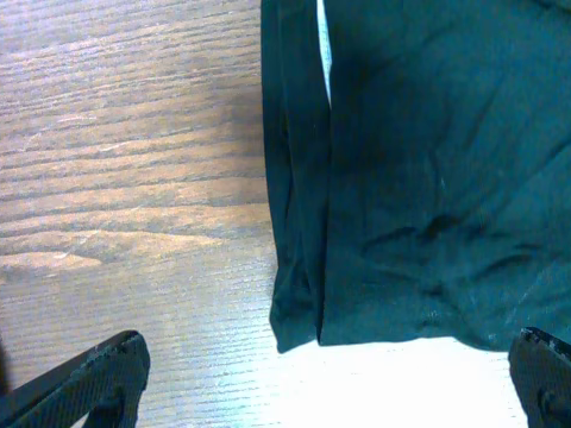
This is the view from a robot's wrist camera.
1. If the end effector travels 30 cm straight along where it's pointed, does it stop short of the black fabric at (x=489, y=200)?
No.
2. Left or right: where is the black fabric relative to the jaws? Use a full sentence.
Aligning the TCP with the black fabric requires a shift to the right.
